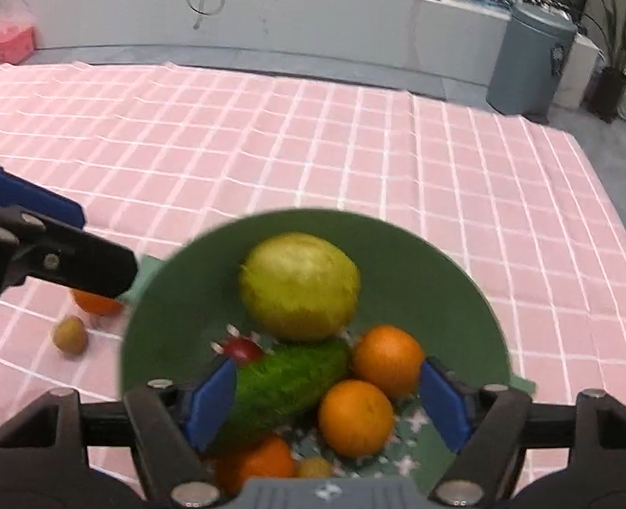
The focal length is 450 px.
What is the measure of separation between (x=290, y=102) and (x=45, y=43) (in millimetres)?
1886

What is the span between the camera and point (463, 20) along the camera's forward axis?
1.432 m

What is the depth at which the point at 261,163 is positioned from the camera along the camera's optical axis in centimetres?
44.0

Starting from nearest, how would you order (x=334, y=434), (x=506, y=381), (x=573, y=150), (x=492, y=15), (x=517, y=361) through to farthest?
(x=506, y=381)
(x=334, y=434)
(x=517, y=361)
(x=573, y=150)
(x=492, y=15)

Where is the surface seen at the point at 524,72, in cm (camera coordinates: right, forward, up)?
(71.8, 132.2, 62.6)

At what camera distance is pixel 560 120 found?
5.011ft

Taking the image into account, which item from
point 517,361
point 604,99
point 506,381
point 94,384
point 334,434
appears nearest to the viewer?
point 506,381

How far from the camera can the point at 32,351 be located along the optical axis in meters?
0.275

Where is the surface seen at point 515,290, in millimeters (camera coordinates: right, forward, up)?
(168, 346, -30)

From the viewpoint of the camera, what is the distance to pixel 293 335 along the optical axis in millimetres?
242

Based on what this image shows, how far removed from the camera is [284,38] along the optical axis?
5.275ft

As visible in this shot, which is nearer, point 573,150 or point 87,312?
point 87,312

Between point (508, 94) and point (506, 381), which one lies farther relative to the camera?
point (508, 94)

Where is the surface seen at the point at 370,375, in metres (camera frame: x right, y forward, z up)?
(0.033, 0.251, -0.069)

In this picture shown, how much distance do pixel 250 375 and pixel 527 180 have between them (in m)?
0.398

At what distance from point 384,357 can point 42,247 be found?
191 millimetres

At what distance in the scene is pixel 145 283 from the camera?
222 mm

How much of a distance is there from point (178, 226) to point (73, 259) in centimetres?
25.5

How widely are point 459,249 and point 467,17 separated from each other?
4.698 feet

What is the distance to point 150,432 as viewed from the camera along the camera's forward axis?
7.7cm

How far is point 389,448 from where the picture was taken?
0.822 feet

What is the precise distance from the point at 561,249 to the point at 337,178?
0.756 ft

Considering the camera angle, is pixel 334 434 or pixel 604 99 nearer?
pixel 334 434
